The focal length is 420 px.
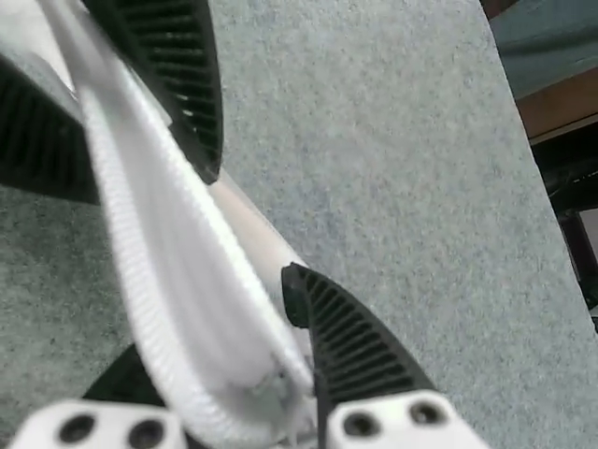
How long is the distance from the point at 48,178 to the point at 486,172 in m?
0.434

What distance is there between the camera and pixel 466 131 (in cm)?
44.1

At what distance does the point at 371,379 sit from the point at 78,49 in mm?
99

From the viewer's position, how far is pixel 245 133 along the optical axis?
326 millimetres

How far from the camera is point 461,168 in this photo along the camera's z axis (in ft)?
1.400

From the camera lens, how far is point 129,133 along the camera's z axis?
9.6 cm

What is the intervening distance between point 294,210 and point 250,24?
156 mm

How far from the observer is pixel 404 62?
0.419 metres

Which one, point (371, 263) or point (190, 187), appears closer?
point (190, 187)

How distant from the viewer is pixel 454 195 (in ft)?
1.363

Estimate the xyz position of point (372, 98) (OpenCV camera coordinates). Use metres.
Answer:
(0.072, -0.111, 0.391)

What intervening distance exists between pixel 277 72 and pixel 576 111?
1.005m

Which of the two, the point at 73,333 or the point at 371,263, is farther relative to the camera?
the point at 371,263

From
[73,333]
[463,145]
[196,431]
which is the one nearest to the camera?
[196,431]

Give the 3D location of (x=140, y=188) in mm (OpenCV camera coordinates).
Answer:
(-34, -7, 95)

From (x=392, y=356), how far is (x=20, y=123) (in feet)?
0.300

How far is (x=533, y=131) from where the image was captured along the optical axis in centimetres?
113.2

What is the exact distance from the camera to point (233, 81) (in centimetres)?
33.0

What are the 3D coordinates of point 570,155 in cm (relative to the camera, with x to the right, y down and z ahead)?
(96.6, -22.4, 148.9)

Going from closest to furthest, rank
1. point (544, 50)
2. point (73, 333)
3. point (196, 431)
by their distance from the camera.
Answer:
point (196, 431) < point (73, 333) < point (544, 50)

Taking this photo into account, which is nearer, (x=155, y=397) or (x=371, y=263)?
(x=155, y=397)

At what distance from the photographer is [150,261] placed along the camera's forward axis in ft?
0.298

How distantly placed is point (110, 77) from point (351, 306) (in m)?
0.080
